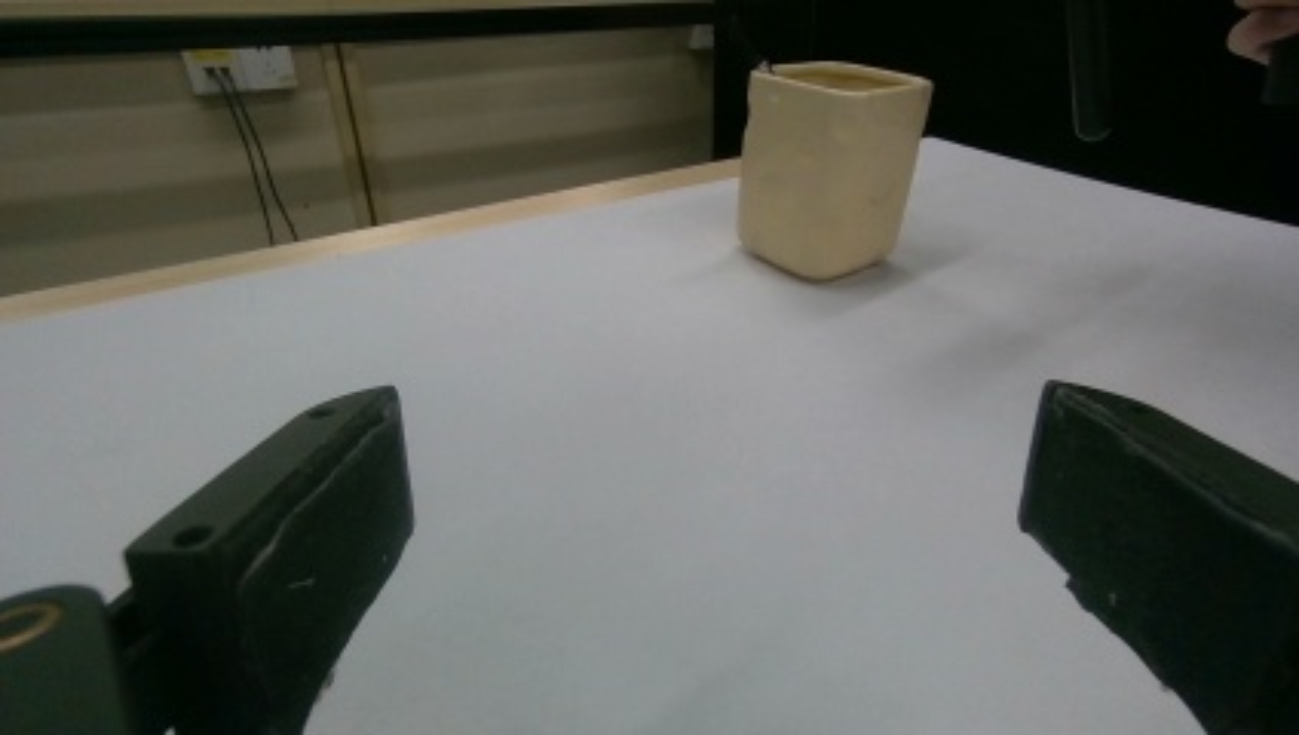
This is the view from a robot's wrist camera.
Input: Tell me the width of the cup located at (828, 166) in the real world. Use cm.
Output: It's about 9.7cm across.
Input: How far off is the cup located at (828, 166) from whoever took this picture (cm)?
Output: 35.2cm, roughly.
